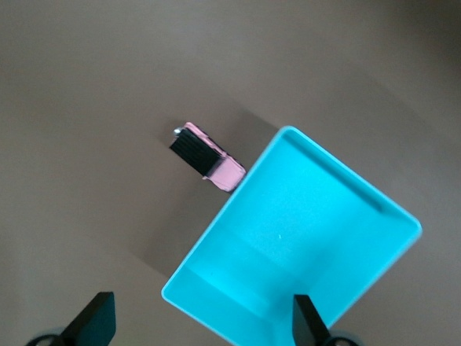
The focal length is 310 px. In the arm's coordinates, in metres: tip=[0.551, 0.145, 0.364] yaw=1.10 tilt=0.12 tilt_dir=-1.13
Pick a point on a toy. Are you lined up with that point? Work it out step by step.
Toy: at (207, 156)
Spot straight below the gripper: (233, 183)
Offset right in the image ≈ -0.038 m
Offset up in the image ≈ 0.044 m
Image right, in the arm's axes = (cos(yaw), sin(yaw)) = (cos(1.10), sin(1.10)) = (0.454, 0.891)
Image up, in the arm's axes = (-sin(yaw), cos(yaw)) = (-0.891, 0.454)
Move = offset right * image right + offset up * image up = -0.038 * (0.454, 0.891) + 0.044 * (-0.891, 0.454) = (-0.056, -0.014) m
Goal = tip + move = (0.551, 0.145) + (-0.056, -0.014) = (0.495, 0.131) m
Length of the move = sqrt((-0.056)^2 + (-0.014)^2) = 0.058 m
Lined up (within 0.02 m)? 0.058 >= 0.02, so no
